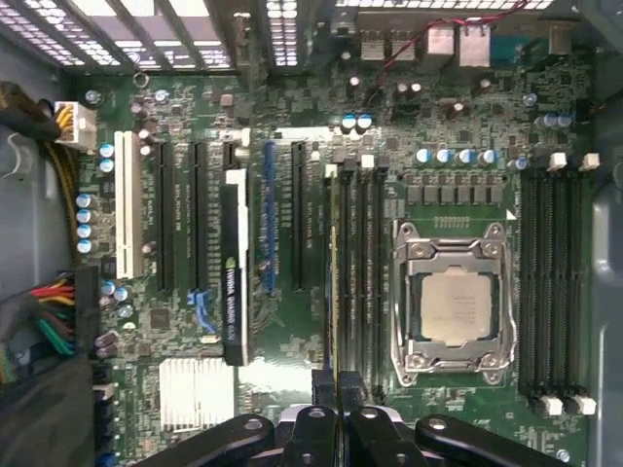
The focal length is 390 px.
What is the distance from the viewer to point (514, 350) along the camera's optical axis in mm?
242

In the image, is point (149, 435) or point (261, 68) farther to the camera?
point (149, 435)

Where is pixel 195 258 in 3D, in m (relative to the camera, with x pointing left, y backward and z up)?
(0.070, -0.235, -0.012)

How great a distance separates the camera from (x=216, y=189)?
236mm

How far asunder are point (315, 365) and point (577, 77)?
0.806ft

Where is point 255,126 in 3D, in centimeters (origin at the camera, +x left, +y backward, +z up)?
(2.4, -16.9, 4.9)

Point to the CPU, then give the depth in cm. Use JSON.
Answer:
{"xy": [453, 306], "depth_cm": 23.5}

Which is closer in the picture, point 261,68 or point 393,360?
point 261,68

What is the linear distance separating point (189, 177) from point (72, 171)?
2.68 inches

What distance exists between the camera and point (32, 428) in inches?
6.60

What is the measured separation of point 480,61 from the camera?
0.689 ft

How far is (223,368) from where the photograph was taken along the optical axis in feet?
0.751

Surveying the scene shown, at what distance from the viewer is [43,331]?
200mm

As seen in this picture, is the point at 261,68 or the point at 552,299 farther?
the point at 552,299

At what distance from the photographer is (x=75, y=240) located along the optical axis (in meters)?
0.231

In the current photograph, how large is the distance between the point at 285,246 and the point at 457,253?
4.15 inches

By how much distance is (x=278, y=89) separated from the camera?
9.32 inches

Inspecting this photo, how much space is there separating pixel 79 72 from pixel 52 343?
158 mm
